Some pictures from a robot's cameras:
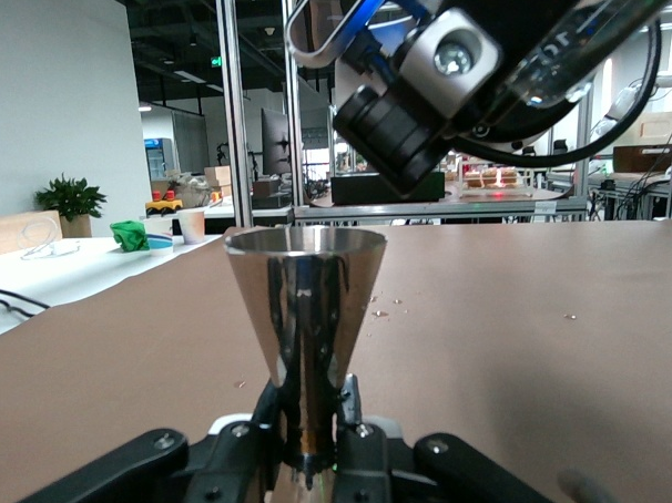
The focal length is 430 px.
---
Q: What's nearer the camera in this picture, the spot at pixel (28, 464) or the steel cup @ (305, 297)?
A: The steel cup @ (305, 297)
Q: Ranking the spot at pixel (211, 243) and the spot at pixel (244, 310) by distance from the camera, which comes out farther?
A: The spot at pixel (211, 243)
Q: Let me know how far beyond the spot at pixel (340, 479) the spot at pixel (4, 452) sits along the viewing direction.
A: ~207 mm
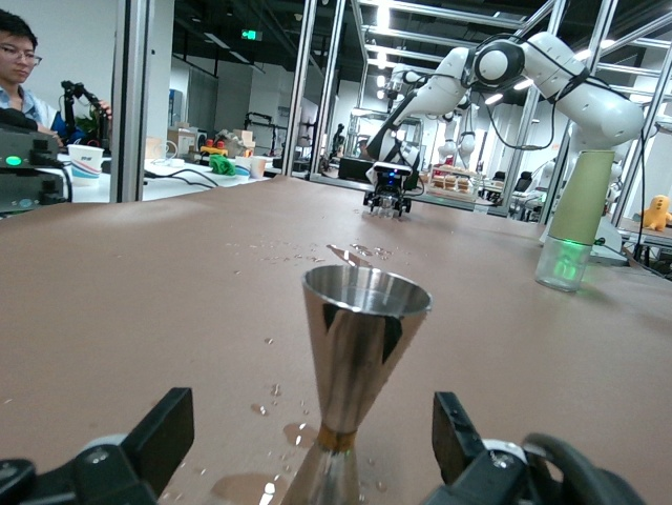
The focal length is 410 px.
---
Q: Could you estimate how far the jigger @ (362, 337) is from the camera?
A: ~137 mm
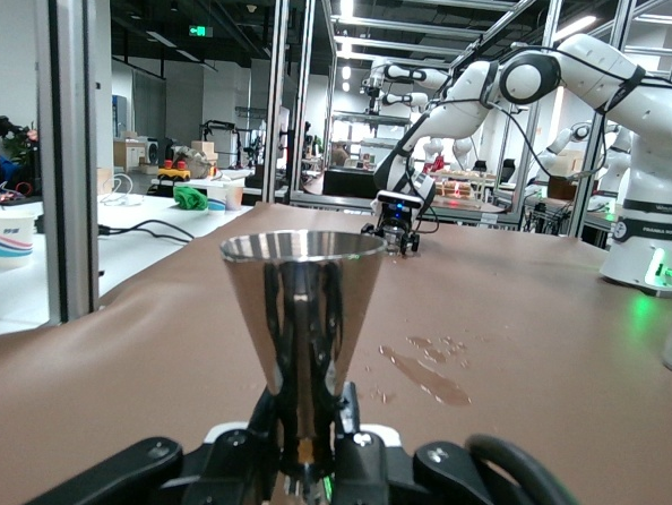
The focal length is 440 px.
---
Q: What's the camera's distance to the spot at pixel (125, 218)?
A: ~1222 mm
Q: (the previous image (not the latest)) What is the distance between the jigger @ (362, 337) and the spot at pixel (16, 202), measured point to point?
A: ~695 mm
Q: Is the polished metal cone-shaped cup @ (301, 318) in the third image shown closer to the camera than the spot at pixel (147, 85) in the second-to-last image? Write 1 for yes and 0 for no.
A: 1
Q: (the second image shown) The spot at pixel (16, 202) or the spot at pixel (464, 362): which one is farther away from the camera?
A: The spot at pixel (16, 202)
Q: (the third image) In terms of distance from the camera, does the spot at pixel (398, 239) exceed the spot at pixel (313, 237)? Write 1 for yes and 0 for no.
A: 1
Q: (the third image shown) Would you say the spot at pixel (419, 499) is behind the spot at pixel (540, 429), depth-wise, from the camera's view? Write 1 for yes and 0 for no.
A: 0
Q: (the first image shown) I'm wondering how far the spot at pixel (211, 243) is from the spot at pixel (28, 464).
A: ~818 mm
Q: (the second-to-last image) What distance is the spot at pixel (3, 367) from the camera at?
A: ~251 mm
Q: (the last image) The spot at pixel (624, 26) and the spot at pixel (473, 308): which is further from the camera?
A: The spot at pixel (624, 26)
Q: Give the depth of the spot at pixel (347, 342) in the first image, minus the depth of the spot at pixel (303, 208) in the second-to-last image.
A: -978 mm
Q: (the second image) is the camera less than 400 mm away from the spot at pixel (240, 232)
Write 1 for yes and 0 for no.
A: 0
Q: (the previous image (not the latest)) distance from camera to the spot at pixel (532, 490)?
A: ~99 mm
